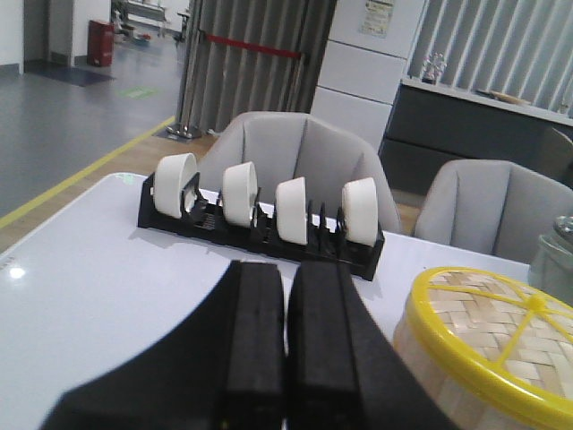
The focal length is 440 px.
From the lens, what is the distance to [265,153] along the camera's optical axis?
1.052 m

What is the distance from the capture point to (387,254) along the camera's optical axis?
2.763ft

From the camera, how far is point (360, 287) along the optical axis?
706 millimetres

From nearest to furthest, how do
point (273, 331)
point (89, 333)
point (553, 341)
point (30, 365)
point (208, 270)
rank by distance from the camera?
point (273, 331), point (553, 341), point (30, 365), point (89, 333), point (208, 270)

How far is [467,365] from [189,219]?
0.486 metres

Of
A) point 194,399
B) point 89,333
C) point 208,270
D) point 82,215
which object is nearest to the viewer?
point 194,399

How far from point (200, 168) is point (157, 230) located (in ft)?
0.861

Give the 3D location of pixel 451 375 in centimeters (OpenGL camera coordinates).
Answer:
(13.9, -15.2, -37.4)

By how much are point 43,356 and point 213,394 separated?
45.9 cm

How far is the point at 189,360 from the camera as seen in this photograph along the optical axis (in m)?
0.072

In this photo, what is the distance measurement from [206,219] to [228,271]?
679mm

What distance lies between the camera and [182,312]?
0.549 m

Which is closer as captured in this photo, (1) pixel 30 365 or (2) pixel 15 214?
(1) pixel 30 365

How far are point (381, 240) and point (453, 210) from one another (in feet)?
1.490

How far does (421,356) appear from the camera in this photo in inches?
15.97

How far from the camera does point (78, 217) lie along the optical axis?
2.317 ft

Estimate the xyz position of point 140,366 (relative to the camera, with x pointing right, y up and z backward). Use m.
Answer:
(-0.023, -0.027, -0.070)

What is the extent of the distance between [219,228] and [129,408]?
26.41 inches

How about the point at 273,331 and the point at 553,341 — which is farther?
the point at 553,341

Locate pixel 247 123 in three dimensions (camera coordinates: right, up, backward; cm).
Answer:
(-9.4, 17.1, -104.2)

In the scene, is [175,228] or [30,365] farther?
[175,228]

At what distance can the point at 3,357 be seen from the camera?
42.6 centimetres

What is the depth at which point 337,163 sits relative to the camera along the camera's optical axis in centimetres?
105.5
